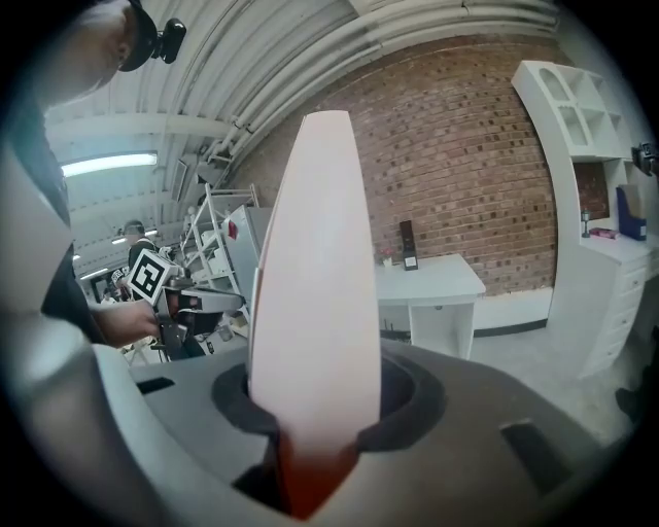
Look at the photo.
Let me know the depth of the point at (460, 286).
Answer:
58.2cm
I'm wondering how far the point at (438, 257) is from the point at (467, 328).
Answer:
54.2cm
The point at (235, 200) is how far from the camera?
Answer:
160.7cm
